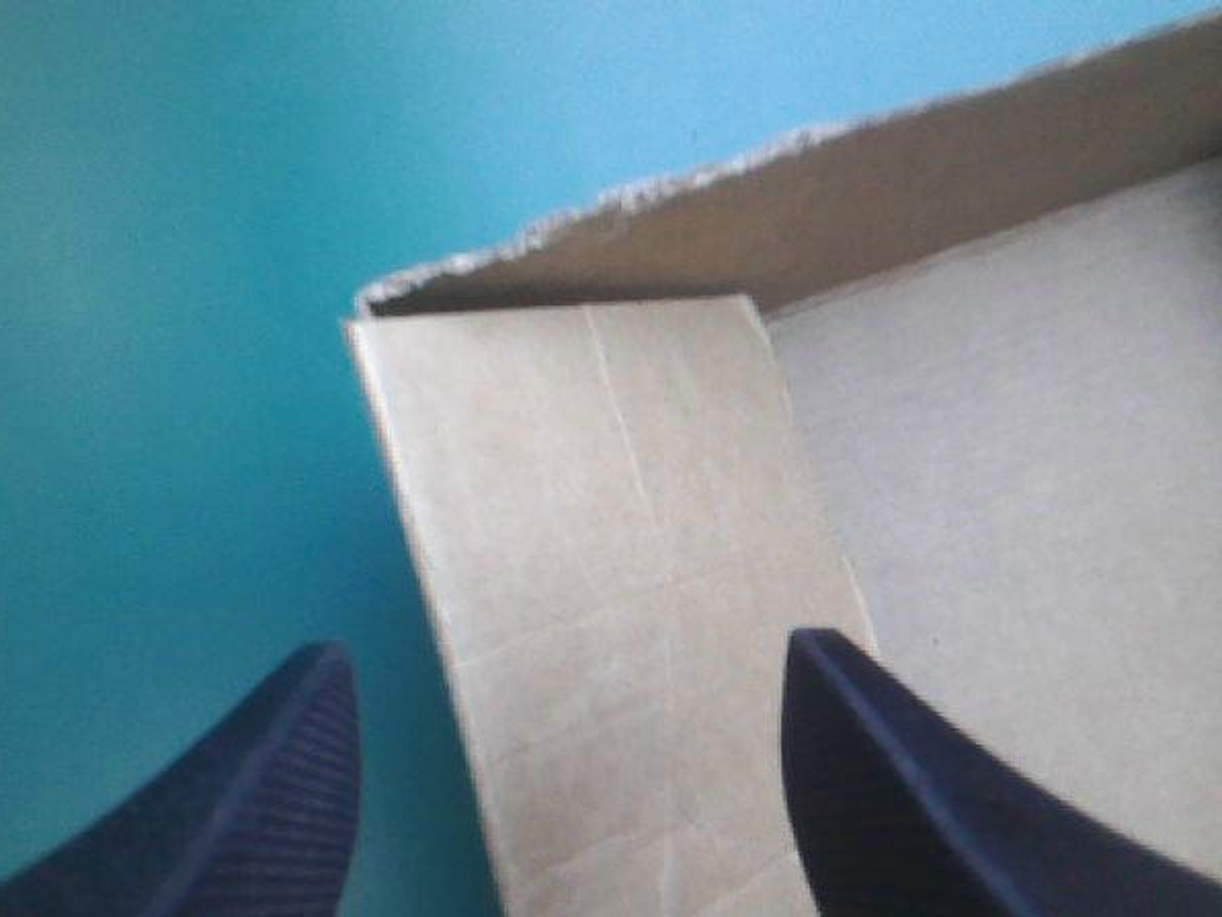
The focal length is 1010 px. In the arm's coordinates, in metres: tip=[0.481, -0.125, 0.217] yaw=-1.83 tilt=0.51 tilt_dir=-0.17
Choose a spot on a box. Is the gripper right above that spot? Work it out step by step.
Box: at (878, 380)
Going straight down, the gripper lands at: (592, 648)
Gap right in the image ~ 0.070 m
Gap up in the image ~ 0.062 m
Image right, in the arm's axes = (cos(yaw), sin(yaw)) = (cos(-1.83), sin(-1.83)) = (-0.256, -0.967)
Image up, in the arm's axes = (-sin(yaw), cos(yaw)) = (0.967, -0.256)
Move = gap right * image right + gap up * image up = 0.070 * (-0.256, -0.967) + 0.062 * (0.967, -0.256) = (0.042, -0.084) m
Target = tip + move = (0.481, -0.125) + (0.042, -0.084) = (0.523, -0.209) m
Length of the move = sqrt(0.042**2 + (-0.084)**2) = 0.094 m
Lined up (within 0.02 m)? 0.094 >= 0.02, so no
